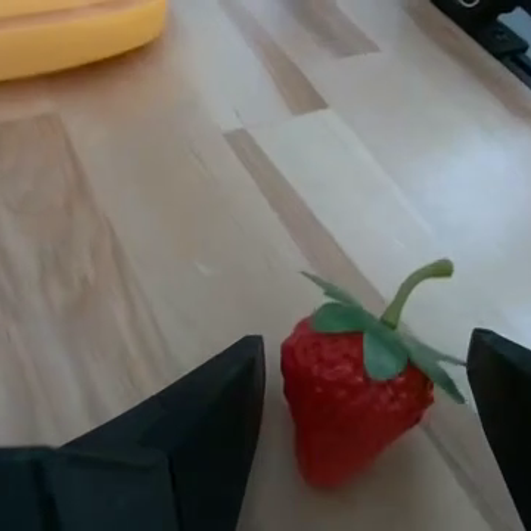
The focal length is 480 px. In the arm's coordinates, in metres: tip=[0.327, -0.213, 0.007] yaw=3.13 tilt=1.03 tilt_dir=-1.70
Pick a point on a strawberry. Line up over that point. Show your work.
Strawberry: at (351, 398)
Spot straight below the gripper: (364, 354)
Gap right in the picture ~ -0.007 m
Gap up in the picture ~ -0.016 m
Picture right, in the arm's axes = (cos(yaw), sin(yaw)) = (cos(3.13), sin(3.13)) = (-1.000, 0.012)
Picture up, in the arm's axes = (-sin(yaw), cos(yaw)) = (-0.012, -1.000)
Move = gap right * picture right + gap up * picture up = -0.007 * (-1.000, 0.012) + (-0.016) * (-0.012, -1.000) = (0.007, 0.016) m
Target = tip + move = (0.327, -0.213) + (0.007, 0.016) = (0.334, -0.197) m
Distance to move = sqrt(0.007**2 + 0.016**2) = 0.017 m
Already lined up (within 0.02 m)? 0.017 < 0.02, so yes
